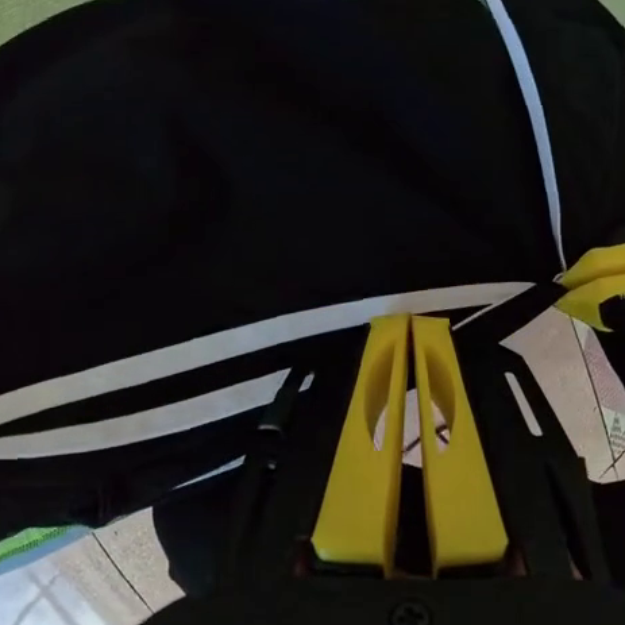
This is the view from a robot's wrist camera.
1. As seen in the photo, which lies farther from the camera: the spot at (159,551) or the spot at (485,550)?
the spot at (159,551)
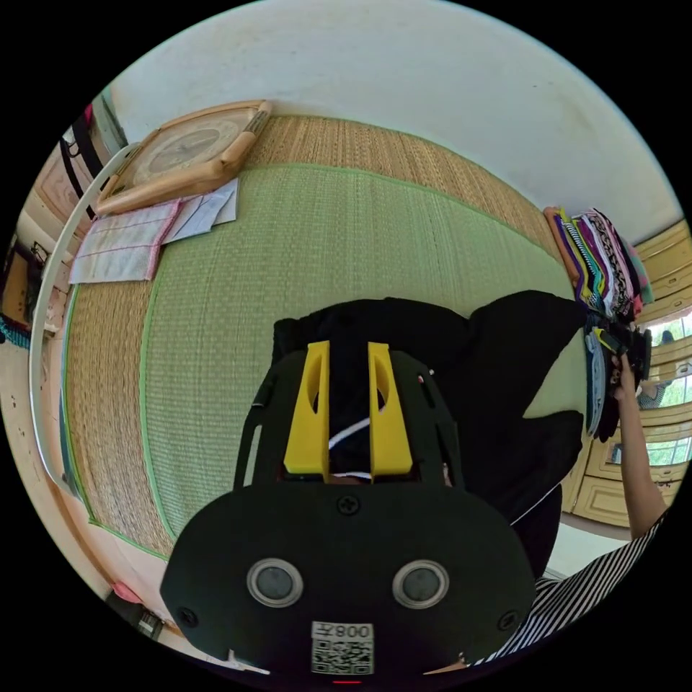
2. As seen in the photo, which lies farther from the camera: the spot at (501,221) or the spot at (343,303)?
the spot at (501,221)
